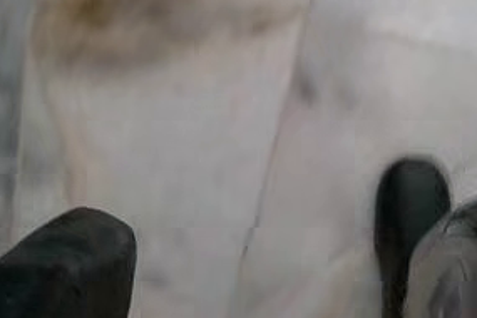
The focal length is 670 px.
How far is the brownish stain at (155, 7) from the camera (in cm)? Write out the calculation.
Actual size: about 24.6 cm
Edge pixels: (39, 7), (297, 7)
Size in the image = 297 - 39 = 258 px
Depth = focal length * actual size / size in the image = 670 * 24.6 / 258 = 63.9 cm
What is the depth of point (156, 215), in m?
0.640
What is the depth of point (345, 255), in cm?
63.3
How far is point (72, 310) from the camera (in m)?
0.076
